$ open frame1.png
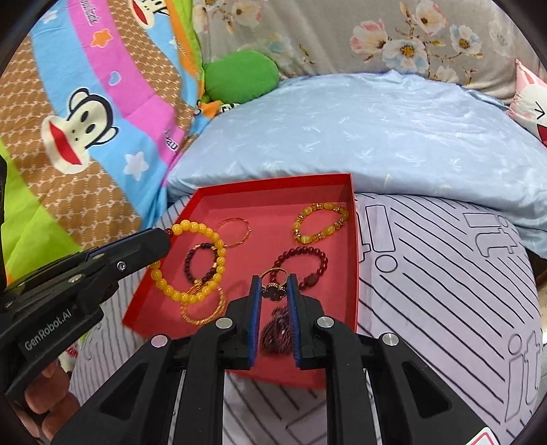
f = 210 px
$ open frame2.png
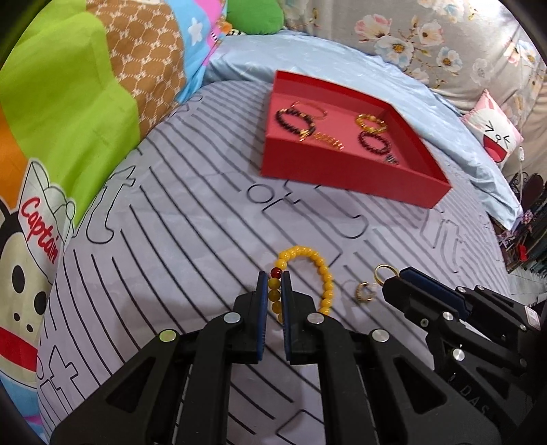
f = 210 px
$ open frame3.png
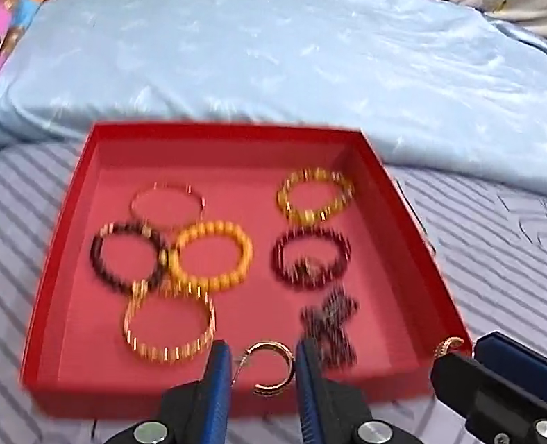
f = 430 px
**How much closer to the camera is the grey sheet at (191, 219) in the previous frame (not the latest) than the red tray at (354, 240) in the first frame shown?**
1.1 inches.

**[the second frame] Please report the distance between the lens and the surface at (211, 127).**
9.6 inches.

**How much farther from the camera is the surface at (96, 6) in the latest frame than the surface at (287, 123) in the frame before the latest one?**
14.0 inches.

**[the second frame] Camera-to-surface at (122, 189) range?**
6.7 inches.

